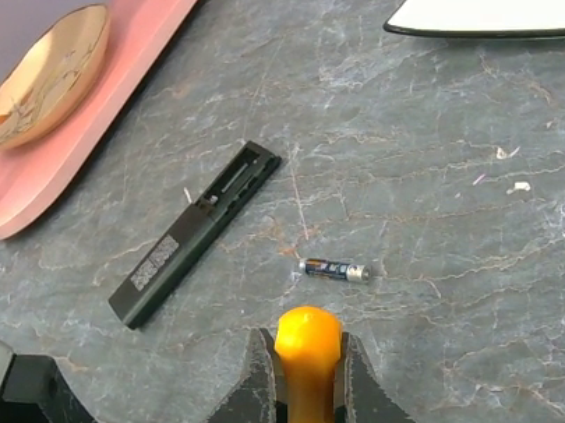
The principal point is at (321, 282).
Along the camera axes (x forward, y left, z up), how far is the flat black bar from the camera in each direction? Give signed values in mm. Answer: (359, 82, 32)
